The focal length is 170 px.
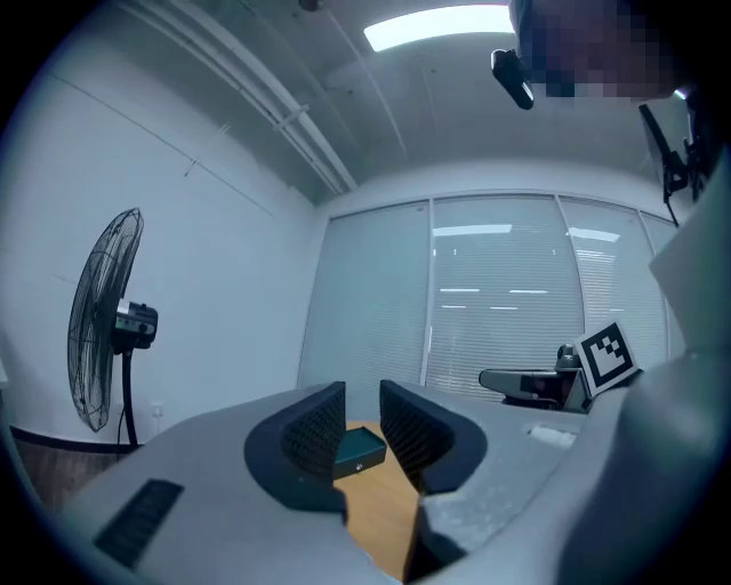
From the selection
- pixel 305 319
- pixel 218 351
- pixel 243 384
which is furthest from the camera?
pixel 305 319

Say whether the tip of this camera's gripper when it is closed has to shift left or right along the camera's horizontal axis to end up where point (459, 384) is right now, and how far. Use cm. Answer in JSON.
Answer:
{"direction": "right", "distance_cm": 59.0}

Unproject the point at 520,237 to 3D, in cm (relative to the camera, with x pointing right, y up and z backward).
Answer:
(113.1, 41.2, -97.6)

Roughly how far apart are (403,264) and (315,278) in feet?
2.919

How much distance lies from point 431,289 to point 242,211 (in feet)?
5.453

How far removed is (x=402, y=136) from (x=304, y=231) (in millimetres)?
1748

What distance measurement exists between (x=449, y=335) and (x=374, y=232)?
1081mm

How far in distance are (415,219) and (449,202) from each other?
1.107 feet

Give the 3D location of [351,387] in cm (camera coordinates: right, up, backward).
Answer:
(-10.8, -73.4, -123.8)

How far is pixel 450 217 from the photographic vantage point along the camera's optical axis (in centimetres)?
125.7

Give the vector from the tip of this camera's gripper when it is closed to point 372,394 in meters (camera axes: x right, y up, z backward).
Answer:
(0.048, -0.688, -1.043)

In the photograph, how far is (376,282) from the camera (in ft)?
4.570

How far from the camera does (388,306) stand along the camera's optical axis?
1.292 m

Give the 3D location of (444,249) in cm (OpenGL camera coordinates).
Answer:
(60.1, 33.1, -121.5)

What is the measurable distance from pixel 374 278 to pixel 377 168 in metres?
1.390

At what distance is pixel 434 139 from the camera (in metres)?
1.534

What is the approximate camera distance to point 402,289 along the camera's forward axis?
4.206 ft

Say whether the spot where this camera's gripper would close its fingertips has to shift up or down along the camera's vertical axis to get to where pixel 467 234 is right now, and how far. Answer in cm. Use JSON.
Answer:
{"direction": "up", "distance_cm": 49.9}

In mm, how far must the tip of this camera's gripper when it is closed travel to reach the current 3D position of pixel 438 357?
1110

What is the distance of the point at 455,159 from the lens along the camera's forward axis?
4.440 feet

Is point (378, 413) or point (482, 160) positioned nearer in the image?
point (378, 413)

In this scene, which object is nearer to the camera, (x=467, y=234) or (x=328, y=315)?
(x=467, y=234)

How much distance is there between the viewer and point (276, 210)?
5.028ft

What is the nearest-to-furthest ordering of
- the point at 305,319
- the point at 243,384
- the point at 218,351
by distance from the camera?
the point at 218,351, the point at 243,384, the point at 305,319

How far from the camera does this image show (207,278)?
99.3cm

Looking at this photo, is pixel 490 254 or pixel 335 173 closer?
pixel 490 254

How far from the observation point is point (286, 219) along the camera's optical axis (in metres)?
1.641
